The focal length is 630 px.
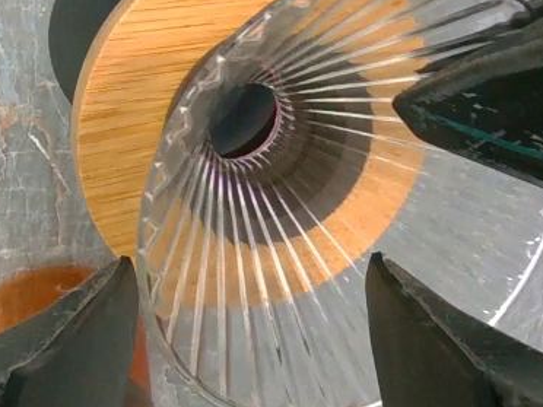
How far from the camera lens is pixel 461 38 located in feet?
0.469

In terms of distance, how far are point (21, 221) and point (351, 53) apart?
0.643 ft

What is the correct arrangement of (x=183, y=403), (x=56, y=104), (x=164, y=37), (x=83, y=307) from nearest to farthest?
1. (x=83, y=307)
2. (x=164, y=37)
3. (x=56, y=104)
4. (x=183, y=403)

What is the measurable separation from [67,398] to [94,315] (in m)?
0.018

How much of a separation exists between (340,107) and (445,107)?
40 mm

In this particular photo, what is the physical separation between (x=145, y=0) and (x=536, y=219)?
102 mm

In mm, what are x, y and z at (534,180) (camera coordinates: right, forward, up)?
(57, 137, 5)

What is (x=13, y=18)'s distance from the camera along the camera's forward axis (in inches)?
10.11

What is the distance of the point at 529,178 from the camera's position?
5.45 inches

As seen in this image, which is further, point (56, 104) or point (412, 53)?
point (56, 104)

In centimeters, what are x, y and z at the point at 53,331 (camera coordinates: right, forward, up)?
(-3.4, 9.7, -2.0)

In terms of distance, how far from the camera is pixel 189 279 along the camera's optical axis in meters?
0.156

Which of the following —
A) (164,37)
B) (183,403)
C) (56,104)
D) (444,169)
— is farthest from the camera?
(183,403)

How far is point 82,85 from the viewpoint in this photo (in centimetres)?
14.2

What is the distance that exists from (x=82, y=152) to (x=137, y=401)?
0.124 m

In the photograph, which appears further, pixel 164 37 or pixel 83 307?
pixel 164 37

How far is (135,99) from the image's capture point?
0.473ft

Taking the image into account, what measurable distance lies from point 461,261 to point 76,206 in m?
0.198

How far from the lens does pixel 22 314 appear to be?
0.972 ft

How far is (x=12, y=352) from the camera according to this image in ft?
0.292

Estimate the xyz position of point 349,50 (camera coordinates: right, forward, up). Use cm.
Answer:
(1.9, 15.5, 3.8)

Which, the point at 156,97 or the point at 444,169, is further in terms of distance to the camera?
the point at 444,169

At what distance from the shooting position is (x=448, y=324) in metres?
0.101
